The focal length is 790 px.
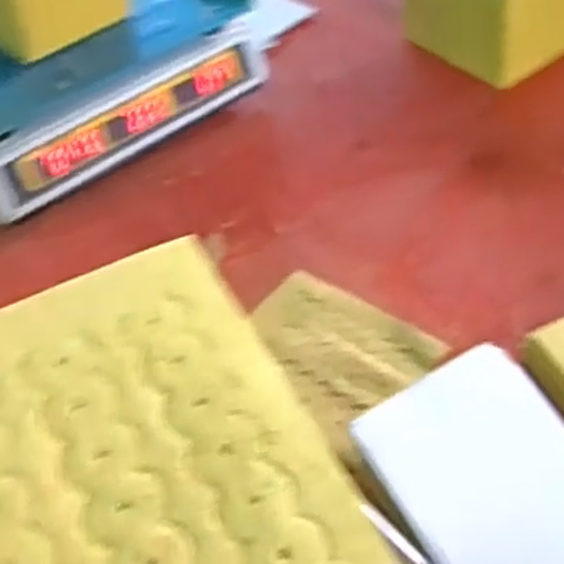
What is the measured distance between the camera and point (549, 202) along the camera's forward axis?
71.8cm

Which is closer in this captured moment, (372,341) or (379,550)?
(379,550)

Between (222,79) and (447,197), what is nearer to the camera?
(447,197)

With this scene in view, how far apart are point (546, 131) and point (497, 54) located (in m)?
0.10

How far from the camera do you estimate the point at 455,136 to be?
804 millimetres

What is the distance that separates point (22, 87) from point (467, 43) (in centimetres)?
44.7

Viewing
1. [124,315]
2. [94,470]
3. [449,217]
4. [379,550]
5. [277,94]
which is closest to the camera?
[379,550]

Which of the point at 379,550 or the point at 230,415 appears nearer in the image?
the point at 379,550

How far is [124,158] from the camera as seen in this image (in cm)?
79.0

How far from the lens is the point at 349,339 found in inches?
25.13

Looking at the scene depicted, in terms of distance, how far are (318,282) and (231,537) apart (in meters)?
0.46

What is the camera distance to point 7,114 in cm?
72.9

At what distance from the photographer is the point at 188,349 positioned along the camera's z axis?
26.3 centimetres

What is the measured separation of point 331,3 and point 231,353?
82.9cm

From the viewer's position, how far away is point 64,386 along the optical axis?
0.26 m

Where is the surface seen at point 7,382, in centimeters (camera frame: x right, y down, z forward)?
(-8.3, 3.0, 26.1)

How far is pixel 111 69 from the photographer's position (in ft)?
2.57

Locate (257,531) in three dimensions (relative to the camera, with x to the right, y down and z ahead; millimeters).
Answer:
(-6, 68, 226)

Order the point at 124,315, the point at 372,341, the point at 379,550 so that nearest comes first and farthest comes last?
the point at 379,550 < the point at 124,315 < the point at 372,341

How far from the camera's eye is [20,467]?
24.3cm

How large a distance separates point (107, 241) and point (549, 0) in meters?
0.54

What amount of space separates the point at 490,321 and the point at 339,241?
16.1cm

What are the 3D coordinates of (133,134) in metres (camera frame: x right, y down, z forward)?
(-0.143, -0.144, 0.785)
